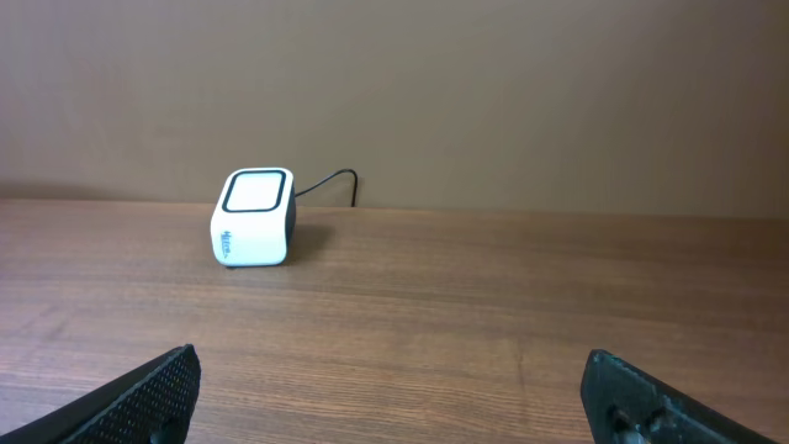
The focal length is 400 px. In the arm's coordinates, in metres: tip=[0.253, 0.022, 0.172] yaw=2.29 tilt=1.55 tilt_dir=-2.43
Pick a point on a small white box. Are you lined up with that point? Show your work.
Small white box: at (253, 220)
Going straight down, the gripper lands: below the picture
Gap right in the picture ≈ -0.165 m
Gap up in the picture ≈ 0.355 m
Picture right, in the arm's axes = (cos(yaw), sin(yaw)) = (cos(2.29), sin(2.29)) = (-0.659, 0.752)
Picture up, in the arm's axes = (-sin(yaw), cos(yaw)) = (-0.752, -0.659)
Move = gap right × picture right + gap up × picture up = -0.165 × (-0.659, 0.752) + 0.355 × (-0.752, -0.659) = (-0.158, -0.358) m
Target = tip + move = (0.253, 0.022) + (-0.158, -0.358) = (0.095, -0.336) m
Distance to move = √((-0.158)² + (-0.358)²) = 0.391 m
Lined up (within 0.02 m)? 0.391 ≥ 0.02, so no
